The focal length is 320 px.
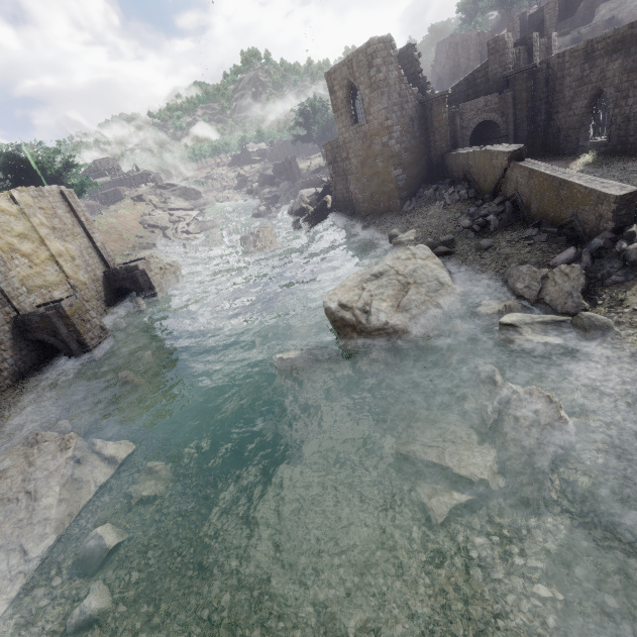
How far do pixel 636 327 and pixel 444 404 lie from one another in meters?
5.94

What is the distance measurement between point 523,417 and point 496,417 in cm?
82

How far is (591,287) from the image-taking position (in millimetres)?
11380

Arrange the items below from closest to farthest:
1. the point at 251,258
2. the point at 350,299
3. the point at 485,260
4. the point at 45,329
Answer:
1. the point at 350,299
2. the point at 485,260
3. the point at 45,329
4. the point at 251,258

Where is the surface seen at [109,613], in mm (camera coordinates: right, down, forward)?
(-5148, 7261, 7969)

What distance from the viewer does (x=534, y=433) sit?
323 inches

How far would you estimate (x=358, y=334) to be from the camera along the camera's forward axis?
13093mm

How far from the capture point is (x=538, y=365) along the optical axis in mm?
10325

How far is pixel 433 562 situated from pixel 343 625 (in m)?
2.35

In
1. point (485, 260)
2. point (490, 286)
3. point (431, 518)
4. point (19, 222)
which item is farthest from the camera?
point (19, 222)

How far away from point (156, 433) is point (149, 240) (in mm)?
44527

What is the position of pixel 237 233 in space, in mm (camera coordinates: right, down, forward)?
(-10569, -11091, 42316)

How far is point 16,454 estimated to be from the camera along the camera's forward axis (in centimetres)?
1216

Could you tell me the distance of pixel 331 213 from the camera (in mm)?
35825

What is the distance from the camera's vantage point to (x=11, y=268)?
1943cm

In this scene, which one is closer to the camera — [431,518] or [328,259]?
[431,518]

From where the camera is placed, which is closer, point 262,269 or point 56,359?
point 56,359

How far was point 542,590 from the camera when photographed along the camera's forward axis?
6312 mm

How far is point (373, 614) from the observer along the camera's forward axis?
689 centimetres

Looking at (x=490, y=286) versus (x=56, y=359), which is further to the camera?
(x=56, y=359)

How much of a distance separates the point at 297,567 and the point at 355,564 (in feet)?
4.87

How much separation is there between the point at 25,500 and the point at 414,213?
25072 mm

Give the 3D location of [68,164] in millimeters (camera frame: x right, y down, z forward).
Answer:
(-32145, -19827, 41645)
